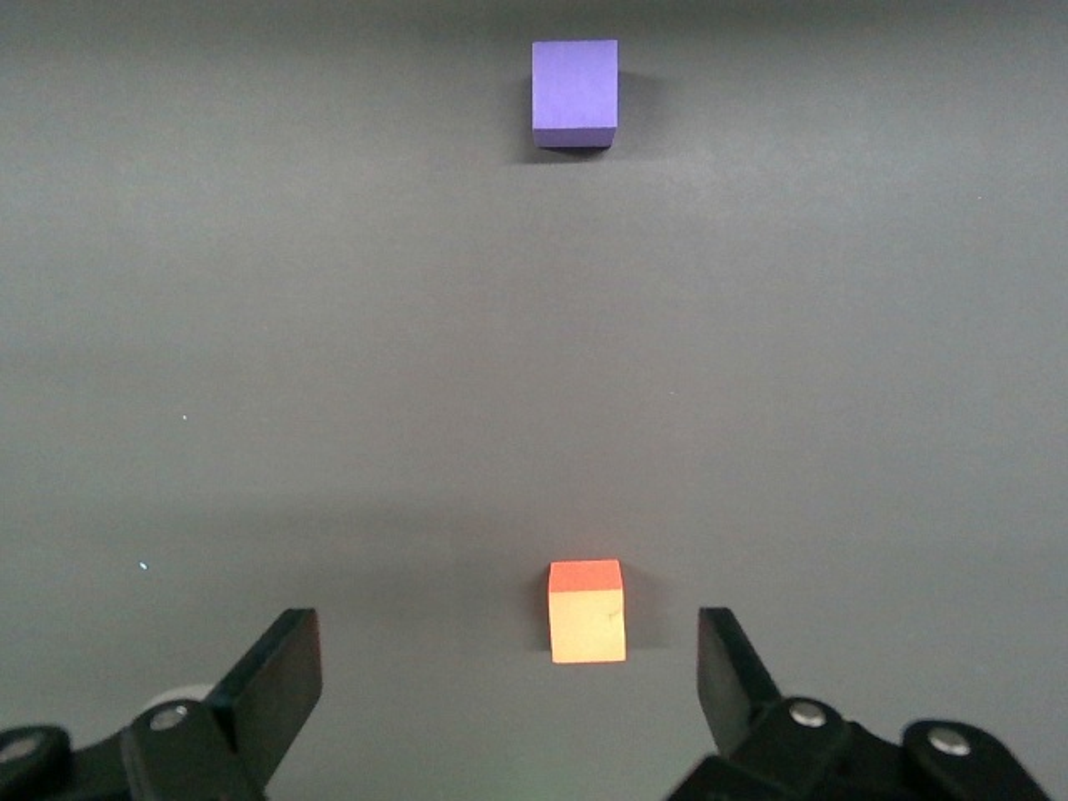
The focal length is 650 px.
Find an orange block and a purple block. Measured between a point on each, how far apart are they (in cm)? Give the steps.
Orange block: pixel (588, 633), depth ≈ 52.7 cm
Purple block: pixel (576, 74), depth ≈ 46.5 cm
Difference across the image ≈ 42.7 cm
Depth difference = 52.7 - 46.5 = 6.2 cm
Distance = √(difference across the image² + depth difference²) = √(42.7² + 6.2²) = 43.1 cm
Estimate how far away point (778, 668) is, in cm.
58.0
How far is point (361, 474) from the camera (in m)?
0.57
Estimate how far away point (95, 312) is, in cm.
56.1
